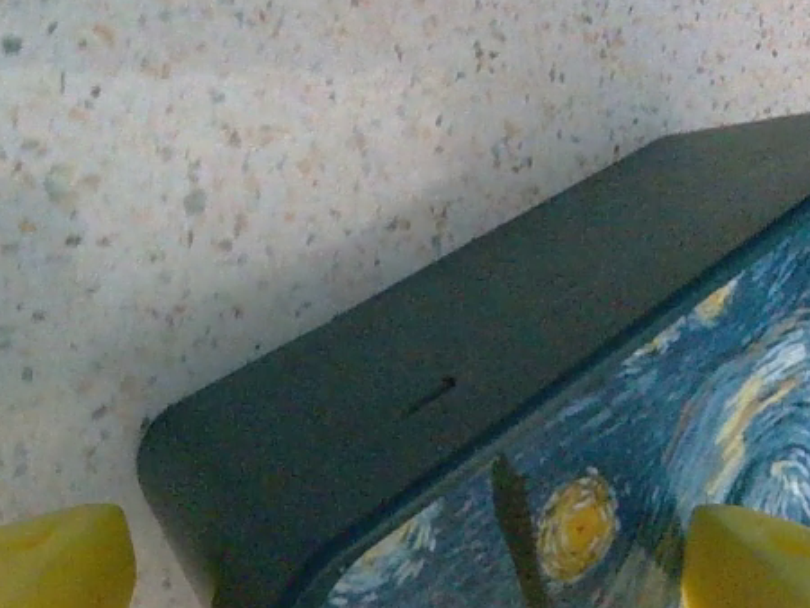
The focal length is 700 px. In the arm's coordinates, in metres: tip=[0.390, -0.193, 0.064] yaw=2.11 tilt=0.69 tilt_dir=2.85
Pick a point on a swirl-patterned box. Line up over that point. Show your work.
Swirl-patterned box: pixel (573, 398)
Spot straight below the gripper: (401, 543)
Gap right in the image ~ 0.009 m
Gap up in the image ~ 0.023 m
Image right, in the arm's axes = (cos(yaw), sin(yaw)) = (cos(2.11), sin(2.11)) = (-0.513, 0.858)
Image up, in the arm's axes = (-sin(yaw), cos(yaw)) = (-0.858, -0.513)
Move = gap right * image right + gap up * image up = 0.009 * (-0.513, 0.858) + 0.023 * (-0.858, -0.513) = (-0.024, -0.004) m
Goal = tip + move = (0.390, -0.193) + (-0.024, -0.004) = (0.366, -0.197) m
Length of the move = sqrt((-0.024)**2 + (-0.004)**2) = 0.024 m
Lined up before the move (within 0.02 m)? 0.024 >= 0.02, so no
